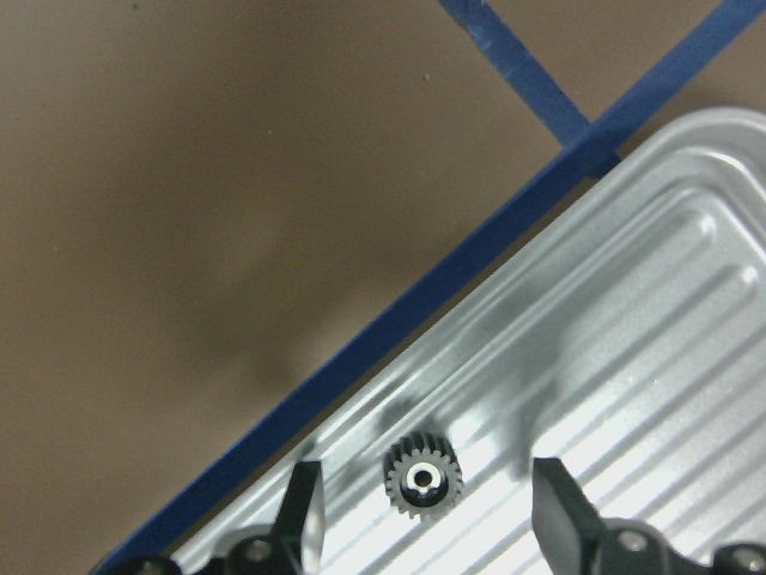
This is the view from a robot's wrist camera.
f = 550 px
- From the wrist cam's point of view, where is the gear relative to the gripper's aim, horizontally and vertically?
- Slide 0 cm to the left and 1 cm up.
